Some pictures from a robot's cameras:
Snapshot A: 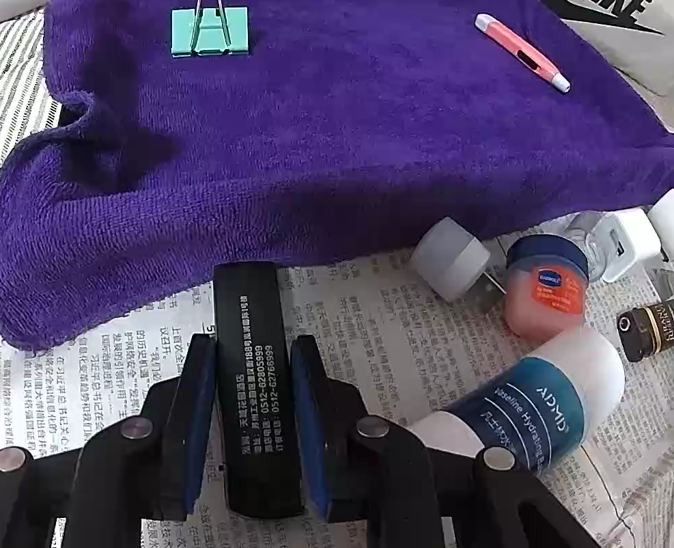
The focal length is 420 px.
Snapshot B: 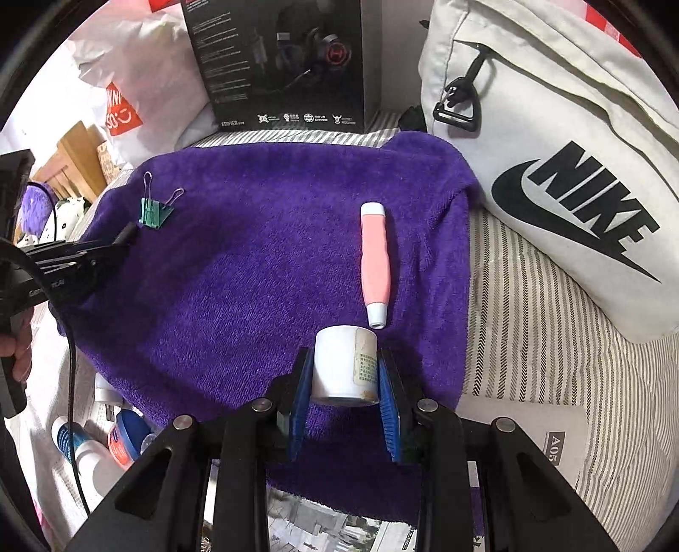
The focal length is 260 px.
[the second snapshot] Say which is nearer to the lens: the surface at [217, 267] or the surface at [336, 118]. surface at [217, 267]
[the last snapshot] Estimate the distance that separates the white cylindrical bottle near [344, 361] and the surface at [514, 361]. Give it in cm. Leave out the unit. 10.6
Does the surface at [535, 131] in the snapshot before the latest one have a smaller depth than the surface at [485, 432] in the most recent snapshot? No.
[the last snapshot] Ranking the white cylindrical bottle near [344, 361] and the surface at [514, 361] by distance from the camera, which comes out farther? surface at [514, 361]
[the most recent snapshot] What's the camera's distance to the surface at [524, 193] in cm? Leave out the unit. 13.7
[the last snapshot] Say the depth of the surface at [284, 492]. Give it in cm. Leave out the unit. 10.3
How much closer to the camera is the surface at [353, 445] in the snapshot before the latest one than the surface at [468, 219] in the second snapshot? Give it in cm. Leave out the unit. 6.2
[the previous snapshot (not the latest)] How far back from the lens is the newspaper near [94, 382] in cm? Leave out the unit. 11.2
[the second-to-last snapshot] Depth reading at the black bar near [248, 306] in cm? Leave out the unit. 12.5
